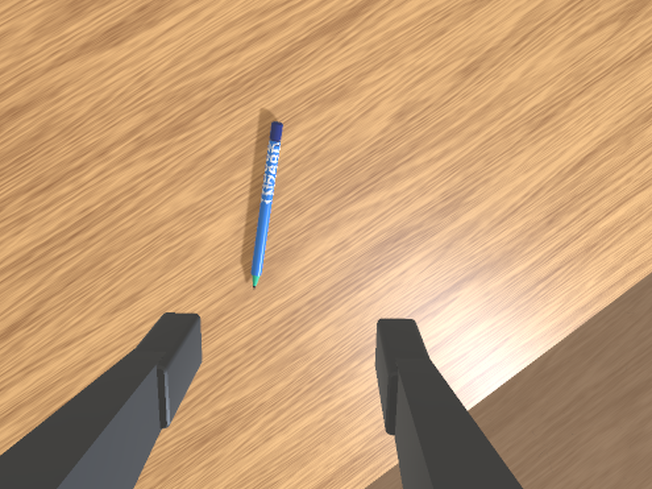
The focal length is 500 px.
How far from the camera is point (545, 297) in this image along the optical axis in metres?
0.45

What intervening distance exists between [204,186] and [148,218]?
3.8 cm

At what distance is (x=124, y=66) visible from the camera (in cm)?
25.7

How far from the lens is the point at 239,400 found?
37.4cm

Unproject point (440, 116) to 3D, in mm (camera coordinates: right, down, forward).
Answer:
(77, -88, 337)

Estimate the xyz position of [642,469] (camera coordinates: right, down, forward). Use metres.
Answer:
(0.353, 0.251, 0.575)

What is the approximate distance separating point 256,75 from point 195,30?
4.0 cm

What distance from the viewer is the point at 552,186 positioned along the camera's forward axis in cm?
40.0

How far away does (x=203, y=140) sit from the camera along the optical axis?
0.941 feet

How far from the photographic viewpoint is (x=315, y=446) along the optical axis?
42.2cm

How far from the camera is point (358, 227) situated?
350mm

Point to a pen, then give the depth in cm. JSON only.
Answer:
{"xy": [266, 201], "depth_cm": 30.9}

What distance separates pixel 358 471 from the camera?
454 millimetres
